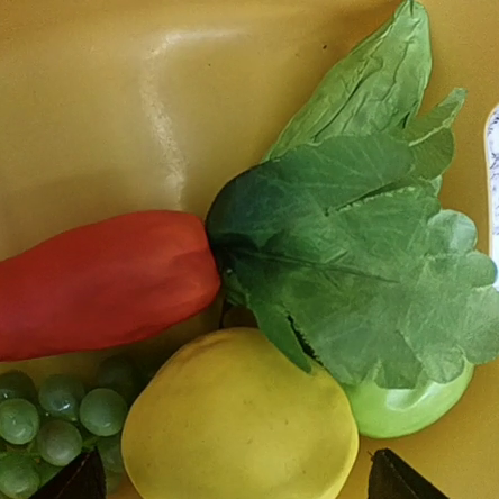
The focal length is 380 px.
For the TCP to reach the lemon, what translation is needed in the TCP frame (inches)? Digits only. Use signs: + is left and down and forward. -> (-0.1, -0.4, 0.2)
